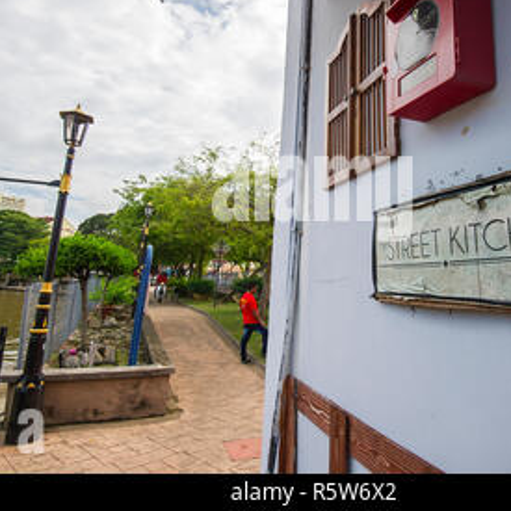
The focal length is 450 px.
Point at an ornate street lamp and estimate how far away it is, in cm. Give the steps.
Pixel: (43, 307)
Opposite edges: (17, 441), (80, 106)
Apparent size = √((80 − 17)² + (441 − 106)²) = 341 px
Real size ≈ 297.0 cm
Distance = focal length × real size / apparent size = 450 × 297.0 / 341 = 391.9 cm
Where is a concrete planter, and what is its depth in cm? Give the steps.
Pixel: (106, 389)
Opposite edges: (8, 406), (173, 372)
Apparent size = √((173 − 8)² + (406 − 372)²) = 168 px
Real size ≈ 160.2 cm
Distance = focal length × real size / apparent size = 450 × 160.2 / 168 = 429.1 cm
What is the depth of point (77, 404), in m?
4.19
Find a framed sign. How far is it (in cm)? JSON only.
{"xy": [506, 244], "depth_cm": 132.6}
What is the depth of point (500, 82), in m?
1.44
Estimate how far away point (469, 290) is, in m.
1.41
